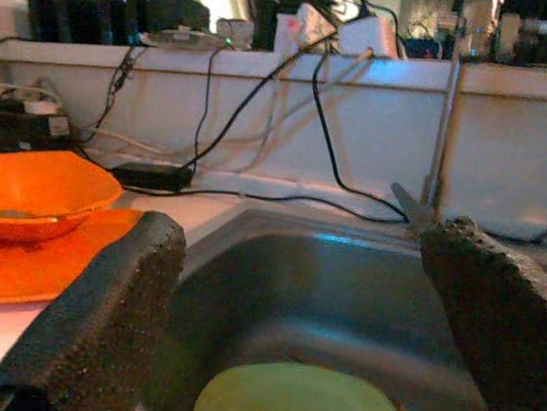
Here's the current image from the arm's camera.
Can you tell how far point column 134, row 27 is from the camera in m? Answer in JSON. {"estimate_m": 0.712}
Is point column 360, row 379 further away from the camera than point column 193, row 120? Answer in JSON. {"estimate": false}
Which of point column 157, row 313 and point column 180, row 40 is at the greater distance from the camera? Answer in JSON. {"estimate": "point column 180, row 40"}
